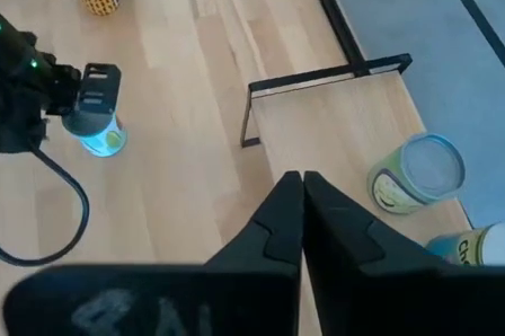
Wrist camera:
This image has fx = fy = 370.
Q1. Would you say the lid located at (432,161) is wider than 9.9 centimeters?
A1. No

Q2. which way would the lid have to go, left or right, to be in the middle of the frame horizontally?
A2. left

